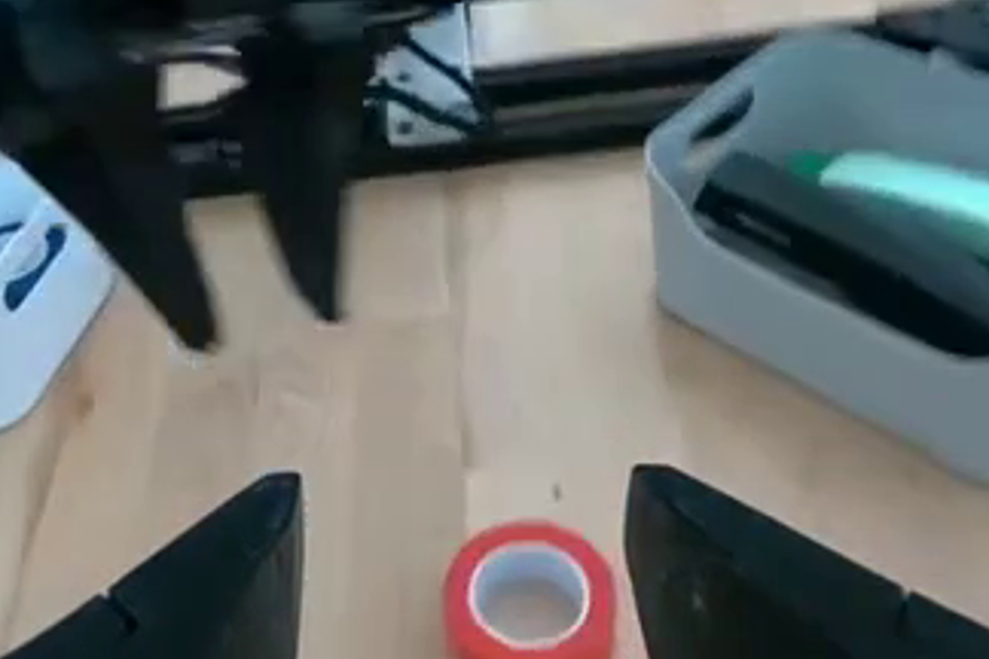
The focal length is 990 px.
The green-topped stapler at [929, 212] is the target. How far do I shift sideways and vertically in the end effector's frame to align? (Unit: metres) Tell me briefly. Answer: Move 0.23 m to the right and 0.04 m down.
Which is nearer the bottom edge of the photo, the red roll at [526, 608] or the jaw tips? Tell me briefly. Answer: The red roll at [526, 608] is nearer the bottom of the photo than the jaw tips.
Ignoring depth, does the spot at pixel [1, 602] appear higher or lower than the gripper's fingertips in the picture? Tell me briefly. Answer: In the picture, the spot at pixel [1, 602] appears lower than the gripper's fingertips.
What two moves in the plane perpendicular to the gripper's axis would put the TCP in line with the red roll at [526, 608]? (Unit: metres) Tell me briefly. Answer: Go 0.05 m to the right and 0.17 m down.
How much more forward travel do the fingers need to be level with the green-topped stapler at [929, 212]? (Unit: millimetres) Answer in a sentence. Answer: Along where the gripper points, the separation between its tips and the green-topped stapler at [929, 212] is 314 mm.
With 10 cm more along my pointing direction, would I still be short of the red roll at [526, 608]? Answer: yep
